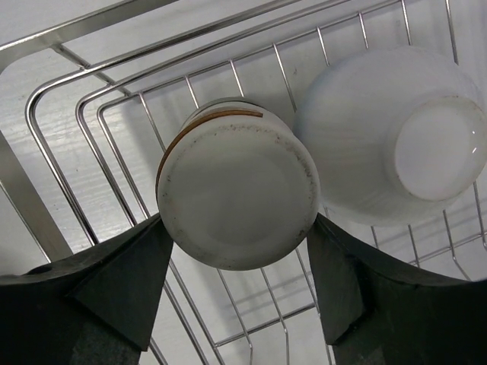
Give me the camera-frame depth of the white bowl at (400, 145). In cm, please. 14.4 centimeters.
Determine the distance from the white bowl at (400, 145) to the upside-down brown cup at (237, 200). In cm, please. 8.6 centimeters.
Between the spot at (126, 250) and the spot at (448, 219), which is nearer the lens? The spot at (126, 250).
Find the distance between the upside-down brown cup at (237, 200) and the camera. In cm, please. 11.5 centimeters.
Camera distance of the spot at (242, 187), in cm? 11.3 centimeters.
